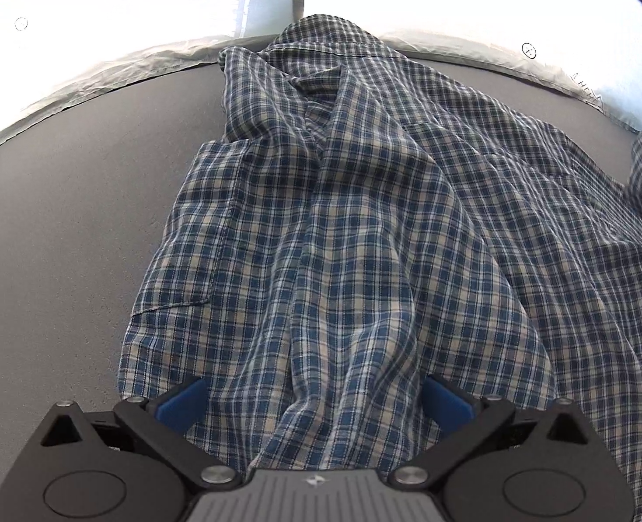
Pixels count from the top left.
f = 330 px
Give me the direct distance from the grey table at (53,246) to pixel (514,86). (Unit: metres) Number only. 0.570
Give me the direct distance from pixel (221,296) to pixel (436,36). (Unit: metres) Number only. 0.456
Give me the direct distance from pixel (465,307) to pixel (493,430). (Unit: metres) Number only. 0.100
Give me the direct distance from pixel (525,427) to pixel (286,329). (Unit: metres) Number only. 0.108
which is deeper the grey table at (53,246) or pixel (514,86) pixel (514,86)
